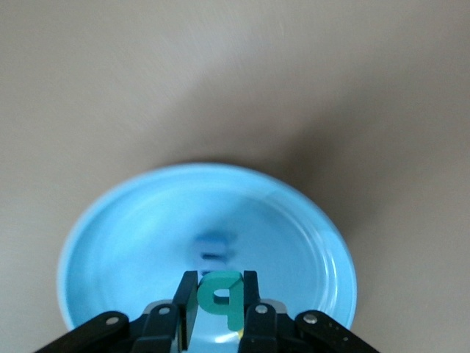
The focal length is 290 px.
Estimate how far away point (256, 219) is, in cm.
19.0
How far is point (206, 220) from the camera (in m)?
0.192
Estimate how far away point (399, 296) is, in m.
0.217
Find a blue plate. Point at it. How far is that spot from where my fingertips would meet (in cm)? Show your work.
Where the fingertips would meet: at (219, 287), depth ≈ 16.4 cm
Blue plate: at (203, 217), depth ≈ 19.1 cm
Ahead = object depth - fingertip depth = 19.1 - 16.4 = 2.7 cm
Right of the fingertips ≈ -1.3 cm
Down from the fingertips ≈ -3.7 cm
Distance = sqrt(ahead^2 + right^2 + down^2) = sqrt(2.7^2 + (-1.3)^2 + (-3.7)^2) = 4.8 cm
